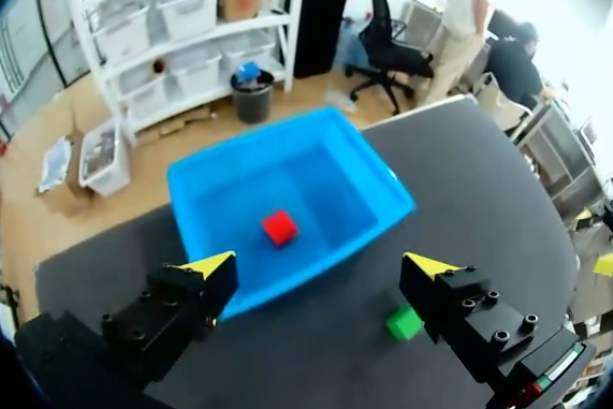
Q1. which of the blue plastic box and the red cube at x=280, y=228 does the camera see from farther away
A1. the blue plastic box

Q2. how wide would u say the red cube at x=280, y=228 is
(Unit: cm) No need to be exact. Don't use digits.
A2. three centimetres

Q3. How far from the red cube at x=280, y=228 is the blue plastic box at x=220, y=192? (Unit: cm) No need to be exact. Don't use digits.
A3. ten centimetres

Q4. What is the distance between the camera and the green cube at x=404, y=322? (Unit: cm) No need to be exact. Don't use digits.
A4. twenty centimetres

